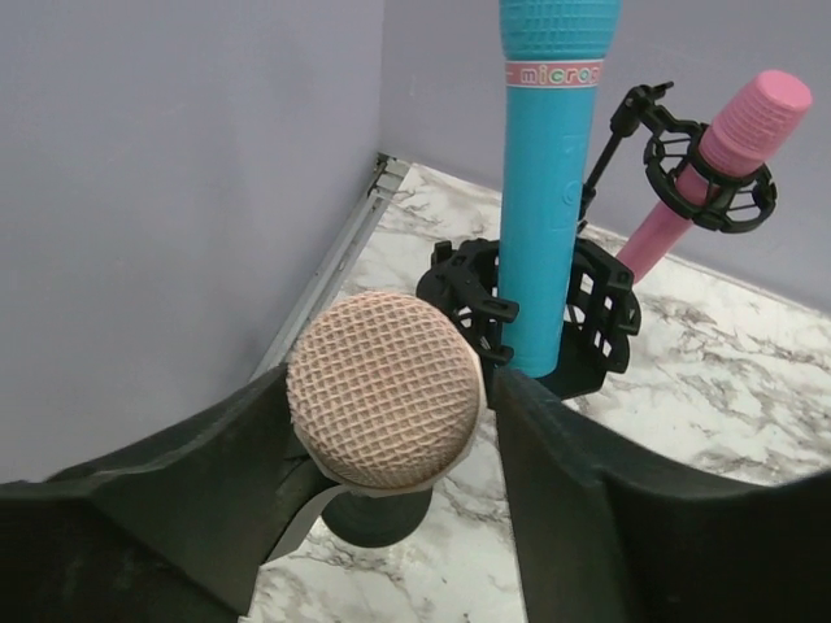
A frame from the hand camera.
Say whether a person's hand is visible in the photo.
No
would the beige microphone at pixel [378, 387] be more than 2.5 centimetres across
yes
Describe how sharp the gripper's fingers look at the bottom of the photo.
Blurry and out of focus
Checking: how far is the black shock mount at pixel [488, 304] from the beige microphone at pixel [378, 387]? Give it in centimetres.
~9.1 centimetres
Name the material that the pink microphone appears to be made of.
Plastic
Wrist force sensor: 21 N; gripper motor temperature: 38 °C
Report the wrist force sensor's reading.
The wrist force sensor reads 21 N.
